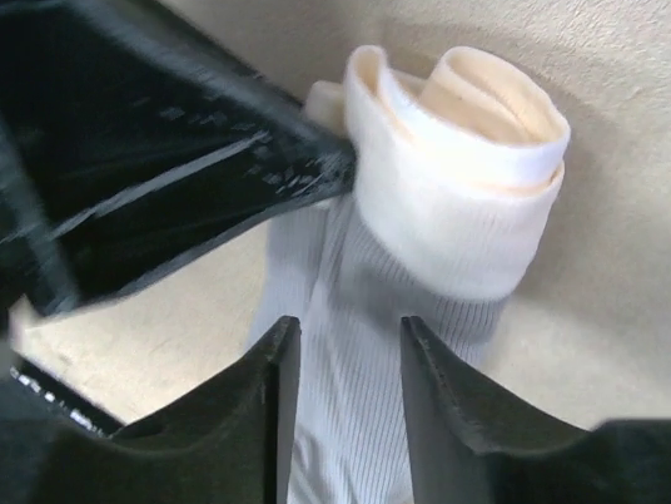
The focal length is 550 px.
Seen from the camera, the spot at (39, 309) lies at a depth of 114 millimeters.
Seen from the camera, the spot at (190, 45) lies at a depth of 109 millimeters.
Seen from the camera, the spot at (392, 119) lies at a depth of 125 millimeters.
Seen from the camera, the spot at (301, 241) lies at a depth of 174 millimeters.
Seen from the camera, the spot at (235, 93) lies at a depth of 117 millimeters.
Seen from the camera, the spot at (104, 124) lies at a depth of 108 millimeters.
